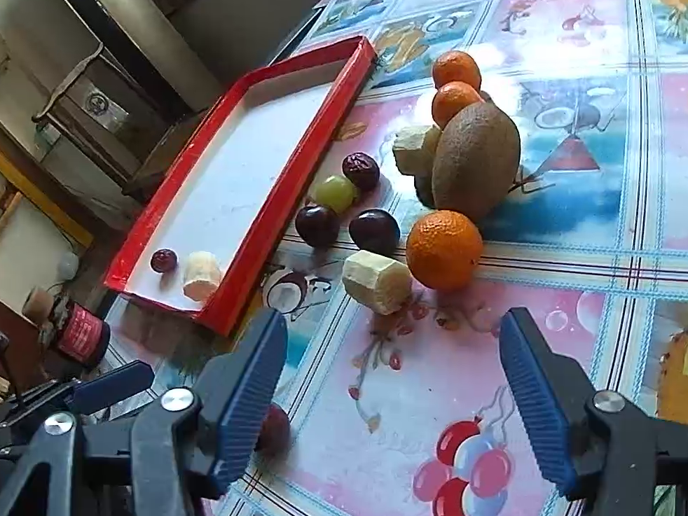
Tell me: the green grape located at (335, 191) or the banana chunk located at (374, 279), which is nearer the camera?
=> banana chunk
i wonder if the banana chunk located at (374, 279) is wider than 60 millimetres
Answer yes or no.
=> No
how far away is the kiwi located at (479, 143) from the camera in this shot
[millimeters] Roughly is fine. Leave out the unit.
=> 196
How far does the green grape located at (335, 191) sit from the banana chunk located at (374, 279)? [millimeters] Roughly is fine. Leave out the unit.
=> 89
